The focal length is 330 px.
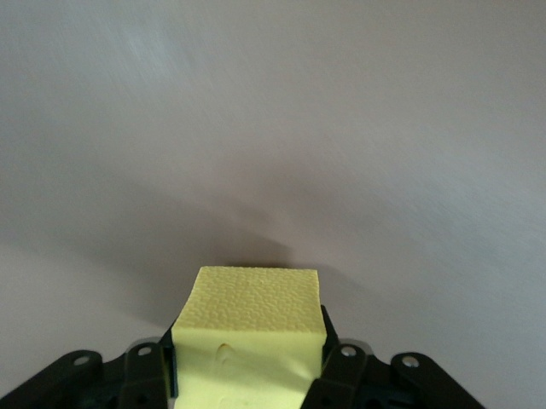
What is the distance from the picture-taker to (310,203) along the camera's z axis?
0.19 meters

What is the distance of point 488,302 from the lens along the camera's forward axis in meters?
0.21

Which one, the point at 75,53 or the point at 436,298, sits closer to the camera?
the point at 75,53

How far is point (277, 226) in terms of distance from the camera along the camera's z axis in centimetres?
19.2

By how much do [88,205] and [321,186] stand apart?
0.437 feet

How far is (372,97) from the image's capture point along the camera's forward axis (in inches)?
6.91

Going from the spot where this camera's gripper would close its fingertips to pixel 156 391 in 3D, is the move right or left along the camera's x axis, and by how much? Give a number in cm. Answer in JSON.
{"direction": "left", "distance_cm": 2.1}

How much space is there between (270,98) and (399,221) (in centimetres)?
10.2

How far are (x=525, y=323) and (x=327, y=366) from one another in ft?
0.59

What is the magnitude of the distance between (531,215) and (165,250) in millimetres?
217

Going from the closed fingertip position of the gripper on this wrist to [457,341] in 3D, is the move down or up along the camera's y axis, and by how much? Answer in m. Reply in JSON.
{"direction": "down", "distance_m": 0.024}

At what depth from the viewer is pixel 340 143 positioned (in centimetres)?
18.1

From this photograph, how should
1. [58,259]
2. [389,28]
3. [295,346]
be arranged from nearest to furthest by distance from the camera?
[295,346] → [389,28] → [58,259]

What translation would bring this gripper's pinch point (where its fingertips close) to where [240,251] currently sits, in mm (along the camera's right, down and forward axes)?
(-11, -36, 31)

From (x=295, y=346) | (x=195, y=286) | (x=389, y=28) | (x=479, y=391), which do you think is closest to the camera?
(x=295, y=346)

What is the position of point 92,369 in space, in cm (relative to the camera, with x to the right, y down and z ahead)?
(-5.8, 5.1, 10.4)

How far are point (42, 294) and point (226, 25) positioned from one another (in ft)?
0.62

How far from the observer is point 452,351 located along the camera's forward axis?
0.21 metres

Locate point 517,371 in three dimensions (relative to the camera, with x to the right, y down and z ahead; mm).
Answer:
(161, 109, 219)

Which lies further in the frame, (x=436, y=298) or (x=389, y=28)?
(x=436, y=298)

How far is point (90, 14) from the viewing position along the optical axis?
0.16 metres

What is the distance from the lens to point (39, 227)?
0.19 m

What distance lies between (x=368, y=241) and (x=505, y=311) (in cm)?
10.3

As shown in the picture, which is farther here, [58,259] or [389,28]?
[58,259]

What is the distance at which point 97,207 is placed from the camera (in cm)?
18.8

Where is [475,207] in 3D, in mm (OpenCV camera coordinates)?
(116, 0, 191)

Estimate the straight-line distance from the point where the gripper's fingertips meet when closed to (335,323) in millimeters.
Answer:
65
